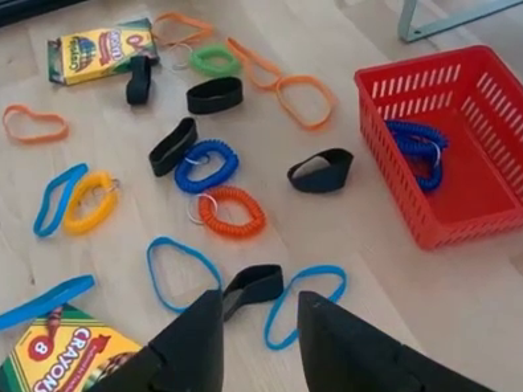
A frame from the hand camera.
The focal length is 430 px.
Question: Are my finger tips less than 400mm off from the orange coil at <225, 192>?
Answer: yes

Question: The yellow-and-green crayon box at <90, 53>, left or right of the fingertips, and how much?
Answer: I need to move sideways to line up with the yellow-and-green crayon box at <90, 53>, and the move is 153mm left.

Question: How far up or down in the gripper frame must the TCP shift to be aligned with the yellow-and-green crayon box at <90, 53>?
Answer: Viewed through the wrist-mounted camera, the yellow-and-green crayon box at <90, 53> is displaced vertically from the gripper's boresight by 77mm up.

Question: How far forward is the yellow-and-green crayon box at <90, 53>, measured from the fingertips along where the gripper points?
Answer: Looking down the gripper's axis, the fingertips are behind the yellow-and-green crayon box at <90, 53> by 393mm.

